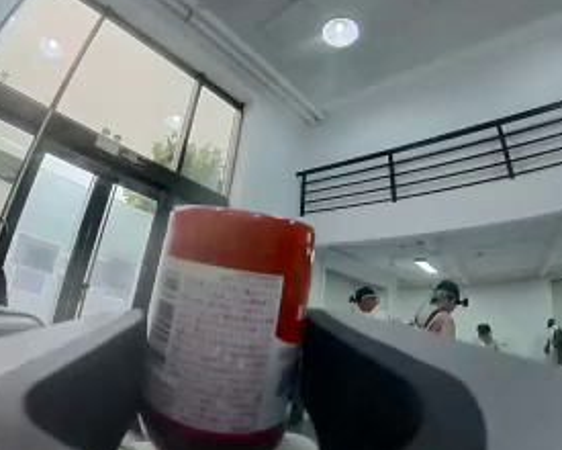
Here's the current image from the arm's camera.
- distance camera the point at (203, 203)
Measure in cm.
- Estimated at 402.5 centimeters.
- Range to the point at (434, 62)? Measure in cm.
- Its depth is about 415.4 centimeters.
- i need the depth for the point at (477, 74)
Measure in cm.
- Close to 383.9 centimeters.
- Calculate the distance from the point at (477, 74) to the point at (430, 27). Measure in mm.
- Roughly 1170 millimeters in a straight line.
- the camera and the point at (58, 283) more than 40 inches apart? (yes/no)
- Yes
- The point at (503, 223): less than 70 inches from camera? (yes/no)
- No
